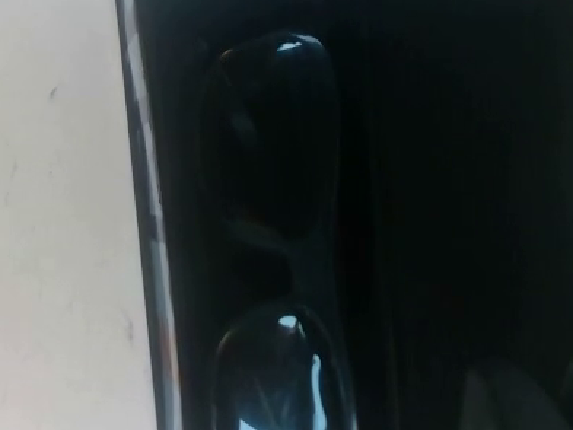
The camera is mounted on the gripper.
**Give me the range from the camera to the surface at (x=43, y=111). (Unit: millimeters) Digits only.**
267

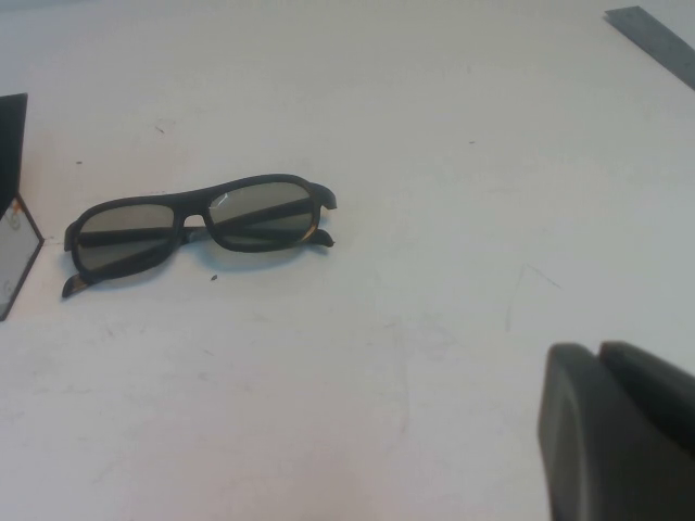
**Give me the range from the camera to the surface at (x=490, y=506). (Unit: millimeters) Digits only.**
241

